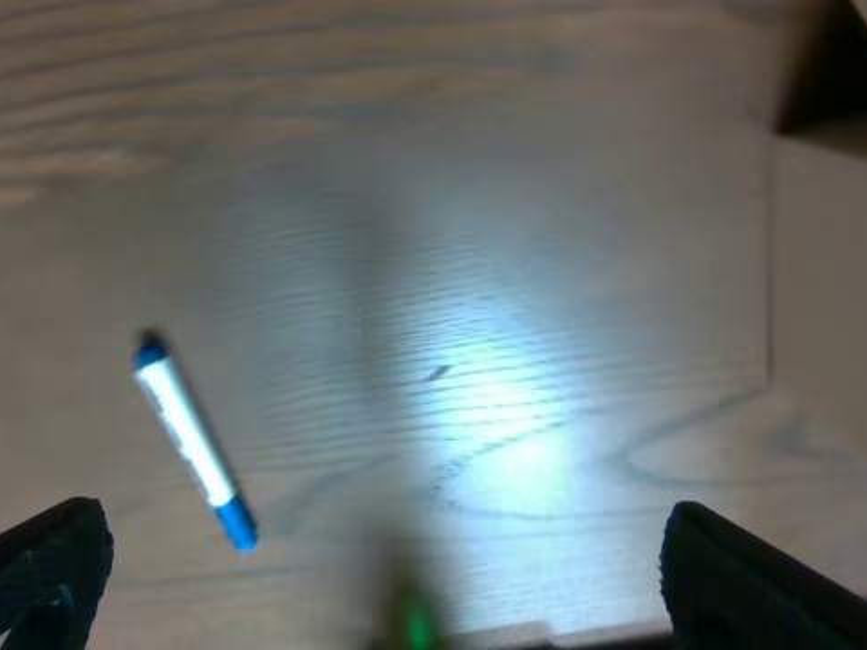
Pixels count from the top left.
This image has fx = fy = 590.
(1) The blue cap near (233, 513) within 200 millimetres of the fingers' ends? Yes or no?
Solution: no
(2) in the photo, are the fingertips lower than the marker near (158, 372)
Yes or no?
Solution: Yes.
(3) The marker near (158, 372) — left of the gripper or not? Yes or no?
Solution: yes
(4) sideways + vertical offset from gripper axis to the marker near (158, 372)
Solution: Move the gripper 108 millimetres to the left and 76 millimetres down.
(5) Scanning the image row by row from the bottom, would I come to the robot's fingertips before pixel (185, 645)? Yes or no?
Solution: No.
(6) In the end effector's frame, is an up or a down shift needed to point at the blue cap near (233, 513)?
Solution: Move the gripper down.
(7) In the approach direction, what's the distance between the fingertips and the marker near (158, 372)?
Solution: The marker near (158, 372): 180 millimetres.
